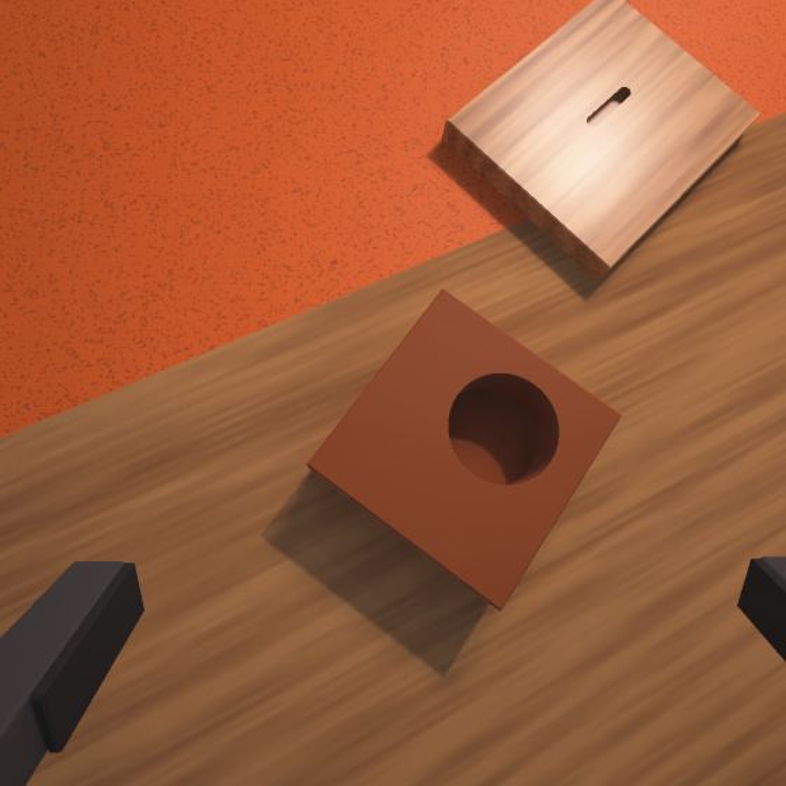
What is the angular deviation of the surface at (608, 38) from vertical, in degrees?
About 90°.

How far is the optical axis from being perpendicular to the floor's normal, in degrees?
About 76°.

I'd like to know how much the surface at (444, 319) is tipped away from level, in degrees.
About 0°.

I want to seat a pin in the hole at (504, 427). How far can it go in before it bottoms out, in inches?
About 0.7 inches.

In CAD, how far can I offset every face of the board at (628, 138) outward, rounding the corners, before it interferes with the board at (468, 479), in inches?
About 1.7 inches.

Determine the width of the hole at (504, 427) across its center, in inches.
About 1.2 inches.

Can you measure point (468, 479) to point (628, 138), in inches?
About 5.1 inches.

